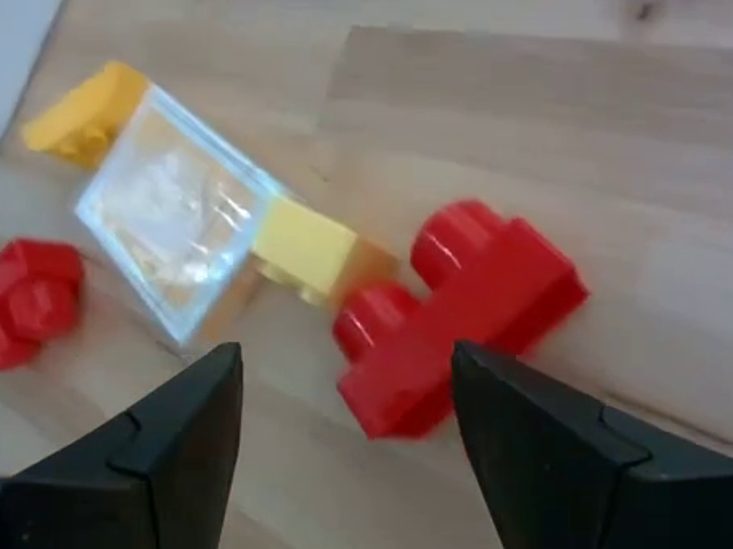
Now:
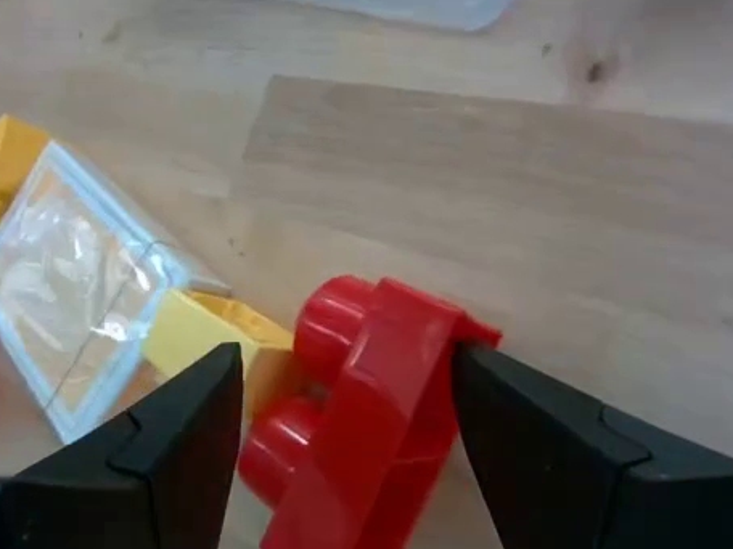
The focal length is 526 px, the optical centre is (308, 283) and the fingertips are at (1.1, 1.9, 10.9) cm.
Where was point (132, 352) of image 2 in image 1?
[234, 260]
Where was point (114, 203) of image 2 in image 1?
[216, 137]
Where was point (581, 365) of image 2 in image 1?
[633, 258]
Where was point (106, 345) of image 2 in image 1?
[209, 257]
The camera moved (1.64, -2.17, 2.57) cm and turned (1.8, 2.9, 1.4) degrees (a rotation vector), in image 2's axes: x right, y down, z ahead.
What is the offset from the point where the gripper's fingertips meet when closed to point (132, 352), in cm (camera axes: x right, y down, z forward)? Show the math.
Match in image 1: (234, 260)
Lens distortion: small
Corrected for the turn = (234, 260) rotated by (-1.8, -2.9, -1.4) degrees = (206, 279)
Shift in x = 206 - 132 = 74 px
Pixels from centre = 206 - 308 = -102 px
Depth = (focal length · move right - pixels from centre · move ahead) / shift = (526 · 1.64 - (-102) · 2.57) / 74 = (862.64 - (-262.14)) / 74 = 1124.78 / 74 = 15.2 cm
Right of the camera = (x - centre x) · depth / focal length = (132 - 308) · 15.2 / 526 = -5.1 cm
Down from the camera = (y - centre y) · depth / focal length = (352 - 283) · 15.2 / 526 = 2.0 cm
Offset = (right, down, depth) - fingertips = (-5.1, 2.0, 15.2) - (1.1, 1.9, 10.9) = (-6.2, 0.1, 4.3) cm
Between the fingers? no
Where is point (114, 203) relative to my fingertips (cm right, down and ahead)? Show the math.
Match in image 1: (216, 137)
Lens distortion: small
Corrected for the turn = (216, 137) rotated by (-1.8, -2.9, -1.4) degrees = (186, 156)
Shift in x = 186 - 114 = 72 px
Pixels from centre = 186 - 308 = -122 px
Depth = (focal length · move right - pixels from centre · move ahead) / shift = (526 · 1.64 - (-122) · 2.57) / 72 = (862.64 - (-313.54)) / 72 = 1176.18 / 72 = 16.3 cm
Right of the camera = (x - centre x) · depth / focal length = (114 - 308) · 16.3 / 526 = -6.0 cm
Down from the camera = (y - centre y) · depth / focal length = (203 - 283) · 16.3 / 526 = -2.5 cm
Offset = (right, down, depth) - fingertips = (-6.0, -2.5, 16.3) - (1.1, 1.9, 10.9) = (-7.1, -4.4, 5.4) cm
Between the fingers? no
